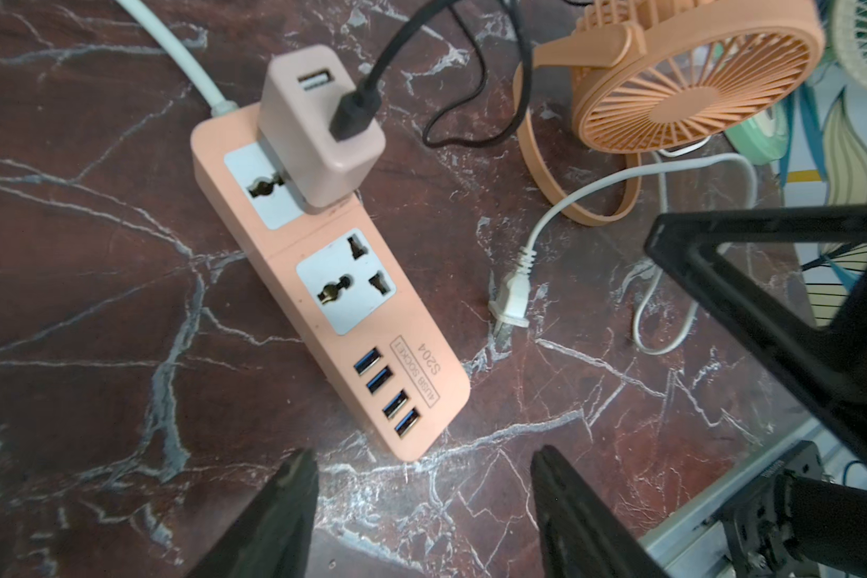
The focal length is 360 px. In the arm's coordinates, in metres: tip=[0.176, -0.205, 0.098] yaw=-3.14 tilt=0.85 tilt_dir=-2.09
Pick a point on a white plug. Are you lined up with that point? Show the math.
White plug: pixel (510, 302)
Where the gripper would land if lowered vertically: (330, 413)
Error right in the picture ≈ 0.092 m
Error up in the picture ≈ 0.053 m
Picture right, in the arm's axes = (cos(yaw), sin(yaw)) = (cos(-3.14), sin(-3.14)) = (-1.000, -0.002)
Picture up, in the arm's axes = (-sin(yaw), cos(yaw)) = (0.002, -1.000)
Move = error right × picture right + error up × picture up = 0.092 × (-1.000, -0.002) + 0.053 × (0.002, -1.000) = (-0.092, -0.053) m
Target = tip + move = (0.176, -0.205) + (-0.092, -0.053) = (0.084, -0.258) m
Length of the move = √((-0.092)² + (-0.053)²) = 0.106 m
Lined up (within 0.02 m)? 0.106 ≥ 0.02, so no
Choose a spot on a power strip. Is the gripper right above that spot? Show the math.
Power strip: pixel (324, 262)
Where the gripper would land if lowered vertically: (330, 413)
Error right in the picture ≈ -0.015 m
Error up in the picture ≈ 0.062 m
Picture right, in the arm's axes = (cos(yaw), sin(yaw)) = (cos(-3.14), sin(-3.14)) = (-1.000, -0.002)
Picture up, in the arm's axes = (-sin(yaw), cos(yaw)) = (0.002, -1.000)
Move = error right × picture right + error up × picture up = -0.015 × (-1.000, -0.002) + 0.062 × (0.002, -1.000) = (0.015, -0.062) m
Target = tip + move = (0.176, -0.205) + (0.015, -0.062) = (0.191, -0.267) m
Length of the move = √(0.015² + (-0.062)²) = 0.064 m
Lined up (within 0.02 m)? 0.064 ≥ 0.02, so no
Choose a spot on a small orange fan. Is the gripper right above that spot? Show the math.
Small orange fan: pixel (686, 51)
Where the gripper would land if lowered vertically: (330, 413)
Error right in the picture ≈ 0.149 m
Error up in the picture ≈ 0.173 m
Picture right, in the arm's axes = (cos(yaw), sin(yaw)) = (cos(-3.14), sin(-3.14)) = (-1.000, -0.002)
Picture up, in the arm's axes = (-sin(yaw), cos(yaw)) = (0.002, -1.000)
Move = error right × picture right + error up × picture up = 0.149 × (-1.000, -0.002) + 0.173 × (0.002, -1.000) = (-0.149, -0.173) m
Target = tip + move = (0.176, -0.205) + (-0.149, -0.173) = (0.027, -0.378) m
Length of the move = √((-0.149)² + (-0.173)²) = 0.228 m
Lined up (within 0.02 m)? 0.228 ≥ 0.02, so no
